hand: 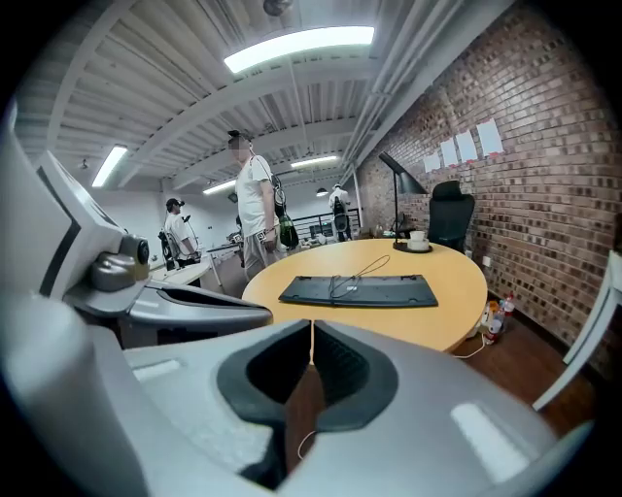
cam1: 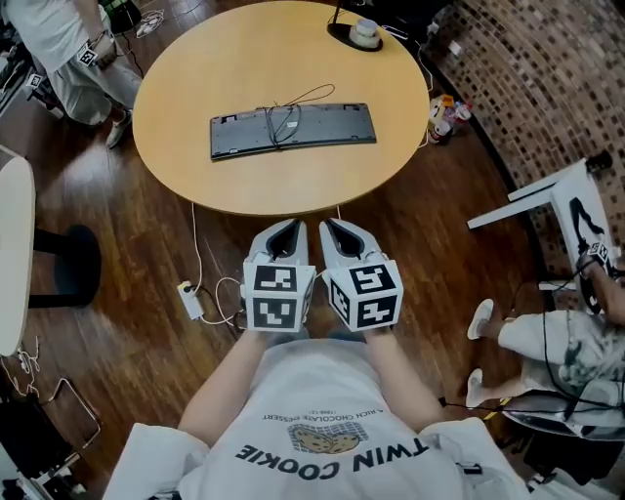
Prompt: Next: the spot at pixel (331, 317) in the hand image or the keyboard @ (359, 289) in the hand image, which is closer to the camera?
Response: Closer: the spot at pixel (331, 317) in the hand image

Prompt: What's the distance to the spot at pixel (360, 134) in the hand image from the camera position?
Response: 2.71 m.

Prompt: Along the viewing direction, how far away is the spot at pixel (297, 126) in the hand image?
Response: 2.65 m.

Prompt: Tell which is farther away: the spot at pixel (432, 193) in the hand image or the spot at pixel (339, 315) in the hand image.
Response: The spot at pixel (432, 193) in the hand image, it's more distant.

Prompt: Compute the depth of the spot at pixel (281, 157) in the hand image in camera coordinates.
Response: The depth is 4.15 m.

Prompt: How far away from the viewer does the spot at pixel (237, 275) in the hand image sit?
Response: The spot at pixel (237, 275) in the hand image sits about 3.27 m away.

